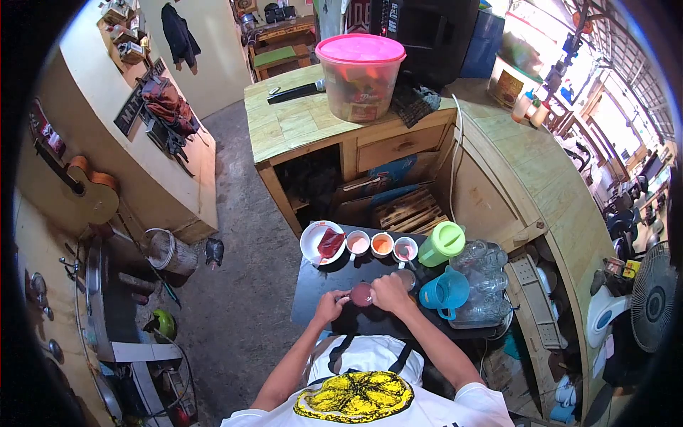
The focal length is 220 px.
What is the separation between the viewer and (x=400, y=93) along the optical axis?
72.9 cm

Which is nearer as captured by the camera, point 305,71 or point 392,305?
point 392,305

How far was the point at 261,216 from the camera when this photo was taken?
1634mm

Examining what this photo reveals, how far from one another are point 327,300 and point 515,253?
0.80 m

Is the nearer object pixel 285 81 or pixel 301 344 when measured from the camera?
pixel 301 344

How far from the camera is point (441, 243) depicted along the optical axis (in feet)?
1.95

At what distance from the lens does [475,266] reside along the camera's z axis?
0.75 metres

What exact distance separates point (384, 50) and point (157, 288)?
2.17 m

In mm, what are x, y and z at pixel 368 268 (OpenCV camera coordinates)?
(63, 193, 772)

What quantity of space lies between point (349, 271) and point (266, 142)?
20.67 inches

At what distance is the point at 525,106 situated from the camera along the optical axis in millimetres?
637

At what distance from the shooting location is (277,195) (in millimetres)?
763

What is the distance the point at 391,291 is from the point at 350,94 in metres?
0.55

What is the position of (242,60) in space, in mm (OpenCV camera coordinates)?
(-1313, -1875, 1923)

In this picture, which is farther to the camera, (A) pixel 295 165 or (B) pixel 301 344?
(A) pixel 295 165

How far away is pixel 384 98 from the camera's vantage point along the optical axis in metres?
0.59

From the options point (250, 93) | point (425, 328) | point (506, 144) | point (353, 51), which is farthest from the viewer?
point (250, 93)

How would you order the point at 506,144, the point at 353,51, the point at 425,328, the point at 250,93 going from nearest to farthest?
the point at 425,328
the point at 353,51
the point at 506,144
the point at 250,93

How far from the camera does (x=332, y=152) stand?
765mm

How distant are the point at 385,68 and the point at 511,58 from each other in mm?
604

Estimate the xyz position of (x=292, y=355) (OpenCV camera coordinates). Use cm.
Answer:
(-13.7, 33.2, 42.6)

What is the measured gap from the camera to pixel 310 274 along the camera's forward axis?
0.76m

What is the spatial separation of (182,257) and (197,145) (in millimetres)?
927
